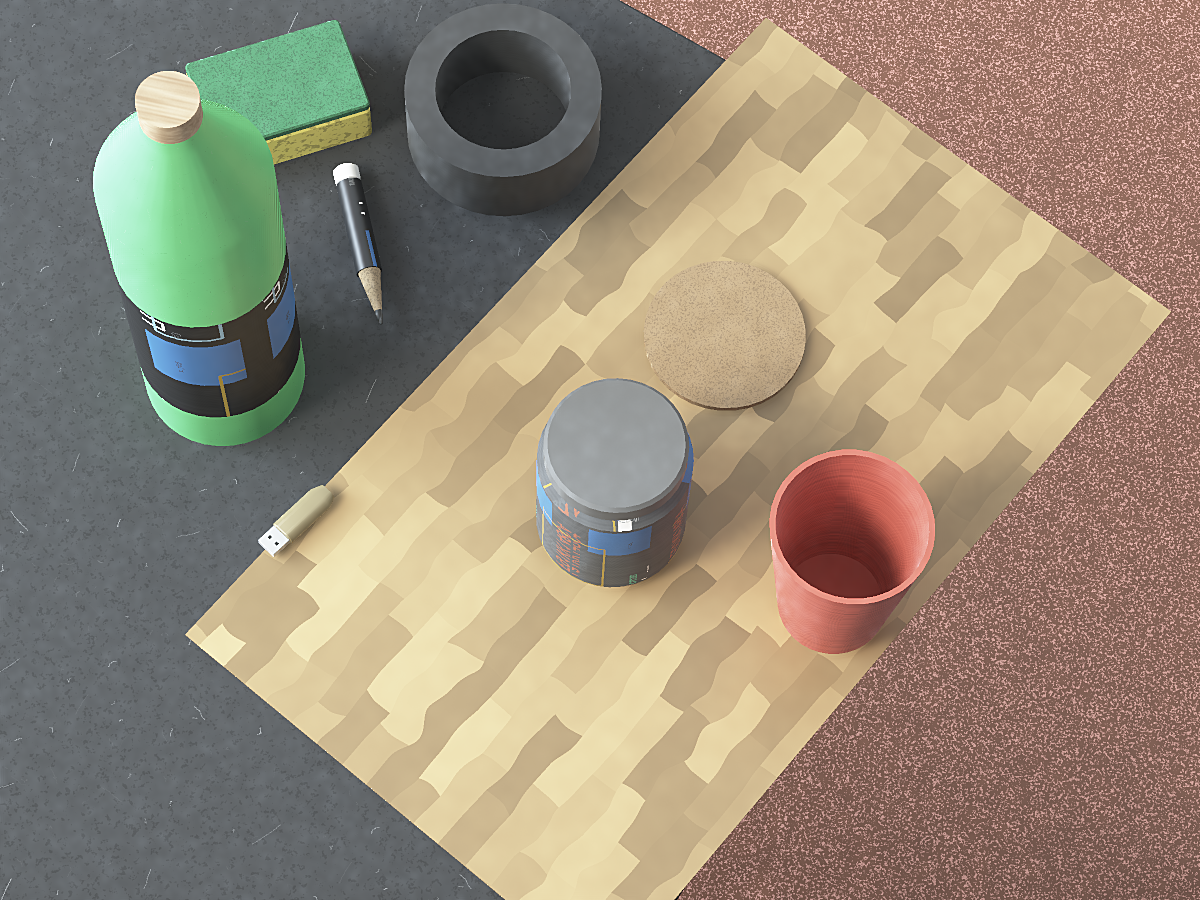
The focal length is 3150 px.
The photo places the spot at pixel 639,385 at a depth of 1.63 m.
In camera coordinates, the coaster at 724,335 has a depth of 1.75 m.
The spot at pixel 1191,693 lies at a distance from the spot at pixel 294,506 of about 1.05 m.
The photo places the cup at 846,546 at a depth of 1.70 m.
